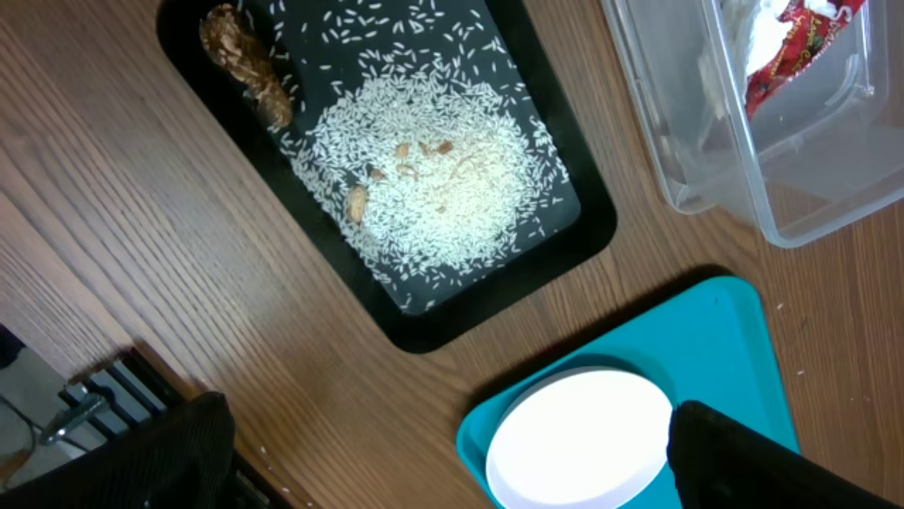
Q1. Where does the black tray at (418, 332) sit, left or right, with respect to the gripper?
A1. Left.

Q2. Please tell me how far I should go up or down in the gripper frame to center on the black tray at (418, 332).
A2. 14.3 cm down.

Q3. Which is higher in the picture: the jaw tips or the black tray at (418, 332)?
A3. The black tray at (418, 332).

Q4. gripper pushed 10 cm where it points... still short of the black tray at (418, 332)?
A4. Yes.

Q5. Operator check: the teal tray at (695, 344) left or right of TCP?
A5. Right.

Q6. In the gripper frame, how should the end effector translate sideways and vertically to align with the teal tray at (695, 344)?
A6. 22.8 cm right and 19.2 cm down.

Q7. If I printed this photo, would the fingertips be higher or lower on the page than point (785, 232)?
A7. Lower.

